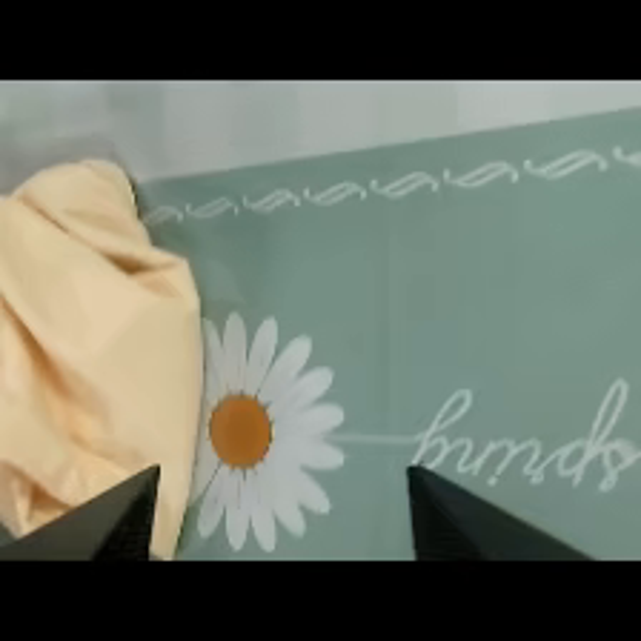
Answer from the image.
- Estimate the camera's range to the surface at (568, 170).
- 29.0 cm
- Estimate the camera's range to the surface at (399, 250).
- 32.4 cm
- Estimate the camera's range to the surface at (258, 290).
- 35.8 cm
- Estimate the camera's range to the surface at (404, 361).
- 32.6 cm
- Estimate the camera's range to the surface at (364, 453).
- 33.7 cm
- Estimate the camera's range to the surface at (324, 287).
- 34.2 cm
